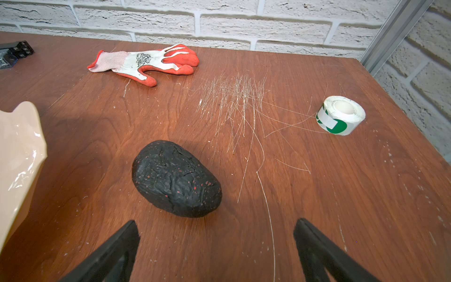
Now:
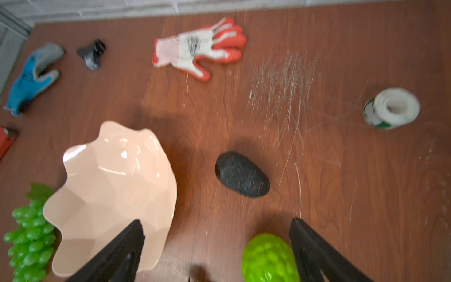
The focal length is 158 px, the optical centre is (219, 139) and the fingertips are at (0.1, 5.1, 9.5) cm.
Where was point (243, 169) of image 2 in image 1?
[179, 160]
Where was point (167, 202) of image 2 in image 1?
out of view
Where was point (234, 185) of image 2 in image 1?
[158, 187]
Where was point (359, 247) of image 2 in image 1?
out of view
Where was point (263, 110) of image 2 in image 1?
[214, 115]
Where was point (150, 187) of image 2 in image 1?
out of view
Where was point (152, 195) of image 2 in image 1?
out of view
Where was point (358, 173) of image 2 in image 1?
[334, 181]
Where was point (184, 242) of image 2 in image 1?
out of view
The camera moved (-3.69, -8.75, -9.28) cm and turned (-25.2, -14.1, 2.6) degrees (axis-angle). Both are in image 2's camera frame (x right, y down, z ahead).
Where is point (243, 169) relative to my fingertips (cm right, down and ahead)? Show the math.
In image 1: (179, 160)
Lens distortion: small
Corrected for the turn = (179, 160) rotated by (25.2, 14.1, -2.6) degrees = (218, 90)
Parallax in y = 90 − 169 = -79 px
Pixels from centre = 90 − 139 = -49 px
Depth = (focal length × move down − pixels from centre × move ahead) / parallax = (158 × (-8.75) − (-49) × (-9.28)) / (-79) = (-1382.5 − 454.72) / (-79) = -1837.22 / (-79) = 23.3 cm
Right of the camera ≈ 3.6 cm
Down from the camera ≈ 4.2 cm
From the fingertips = (right, down, depth) − fingertips = (3.6, 4.2, 23.3) − (0.1, 5.1, 9.5) = (3.5, -0.9, 13.8) cm
Between the fingers? no
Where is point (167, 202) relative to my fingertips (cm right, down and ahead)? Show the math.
In image 1: out of view, so can't triangulate
Depth by eye ≈ 26.7 cm
Right of the camera ≈ -8.8 cm
Down from the camera ≈ 10.0 cm
From the fingertips = (right, down, depth) − fingertips = (-8.8, 10.0, 26.7) − (0.1, 5.1, 9.5) = (-8.9, 4.9, 17.2) cm
Between the fingers? no
